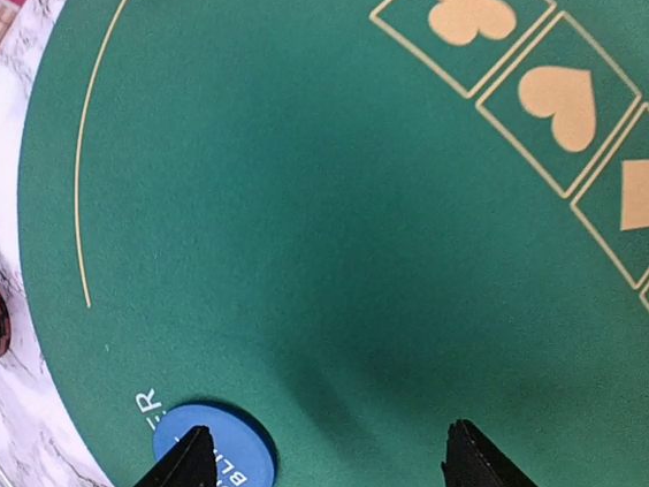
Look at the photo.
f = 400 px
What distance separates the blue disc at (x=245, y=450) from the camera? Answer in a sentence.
The picture puts the blue disc at (x=245, y=450) at a depth of 4.9 in.

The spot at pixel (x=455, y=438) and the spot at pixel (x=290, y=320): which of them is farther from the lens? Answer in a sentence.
Checking the spot at pixel (x=455, y=438) against the spot at pixel (x=290, y=320), the farther from the camera turns out to be the spot at pixel (x=290, y=320).

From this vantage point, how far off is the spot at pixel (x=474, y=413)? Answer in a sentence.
The picture puts the spot at pixel (x=474, y=413) at a depth of 4.7 in.

